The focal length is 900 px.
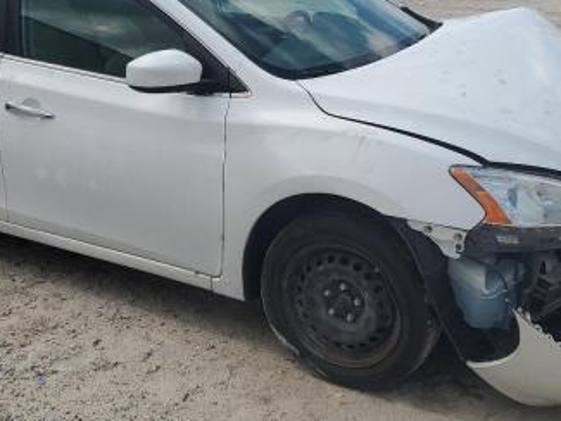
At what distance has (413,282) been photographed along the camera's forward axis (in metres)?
3.08

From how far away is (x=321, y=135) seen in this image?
3165 mm

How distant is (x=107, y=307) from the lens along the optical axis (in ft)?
13.3

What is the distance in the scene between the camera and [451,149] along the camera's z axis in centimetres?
299

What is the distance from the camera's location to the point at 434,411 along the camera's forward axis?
3.30m

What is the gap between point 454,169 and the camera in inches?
116

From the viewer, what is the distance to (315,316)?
3.36 metres

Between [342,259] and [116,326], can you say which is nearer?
[342,259]

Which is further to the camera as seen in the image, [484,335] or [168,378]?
[168,378]

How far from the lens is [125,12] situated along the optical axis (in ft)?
12.0

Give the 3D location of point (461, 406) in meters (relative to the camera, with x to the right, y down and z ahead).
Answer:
(0.65, 0.70, 3.33)

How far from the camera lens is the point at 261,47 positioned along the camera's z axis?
351cm

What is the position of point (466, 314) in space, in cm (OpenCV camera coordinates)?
(61, 34, 300)

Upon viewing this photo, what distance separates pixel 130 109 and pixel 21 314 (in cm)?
112

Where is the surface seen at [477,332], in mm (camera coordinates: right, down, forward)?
(639, 394, 2998)

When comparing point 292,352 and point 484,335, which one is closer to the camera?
point 484,335

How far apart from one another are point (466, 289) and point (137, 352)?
56.5 inches

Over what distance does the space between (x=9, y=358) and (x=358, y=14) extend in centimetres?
214

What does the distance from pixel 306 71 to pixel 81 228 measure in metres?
1.21

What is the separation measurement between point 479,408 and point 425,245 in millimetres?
716

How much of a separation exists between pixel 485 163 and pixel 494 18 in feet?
5.03
